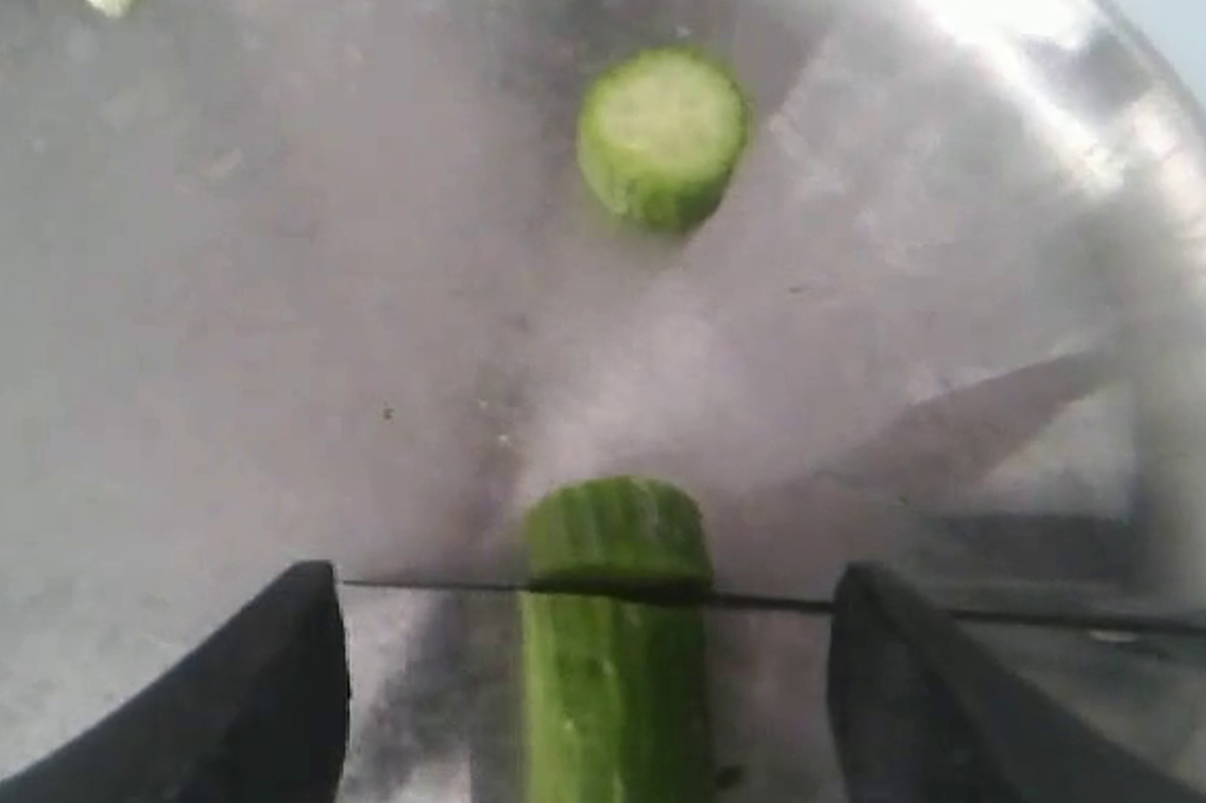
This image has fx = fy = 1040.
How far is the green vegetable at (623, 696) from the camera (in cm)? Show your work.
True size ≈ 2.3 cm
Edge pixels: (523, 698), (703, 695)
Size in the image = √((703 - 523)² + (698 - 695)²) = 180 px
Distance = focal length · true size / size in the image = 1040 · 2.3 / 180 = 13.3 cm
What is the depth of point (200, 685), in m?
0.09
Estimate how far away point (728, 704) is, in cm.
15.3
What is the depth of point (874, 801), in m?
0.10
